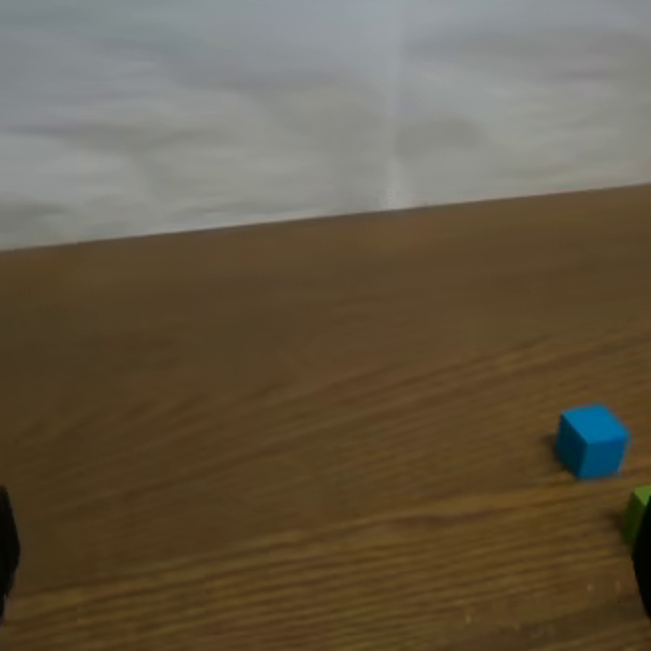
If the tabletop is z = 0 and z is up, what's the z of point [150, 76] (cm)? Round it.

15cm

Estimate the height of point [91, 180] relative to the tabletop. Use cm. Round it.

6cm

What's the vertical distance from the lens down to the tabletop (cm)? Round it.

26cm

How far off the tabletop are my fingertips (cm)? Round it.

18cm

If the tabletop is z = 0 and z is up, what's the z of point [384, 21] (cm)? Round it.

19cm

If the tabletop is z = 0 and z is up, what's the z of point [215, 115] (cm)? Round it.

11cm

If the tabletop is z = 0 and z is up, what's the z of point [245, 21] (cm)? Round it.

19cm

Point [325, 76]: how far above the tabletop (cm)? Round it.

14cm

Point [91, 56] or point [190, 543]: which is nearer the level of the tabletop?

point [190, 543]

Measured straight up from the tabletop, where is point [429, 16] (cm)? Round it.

19cm

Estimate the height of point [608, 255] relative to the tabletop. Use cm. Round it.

0cm

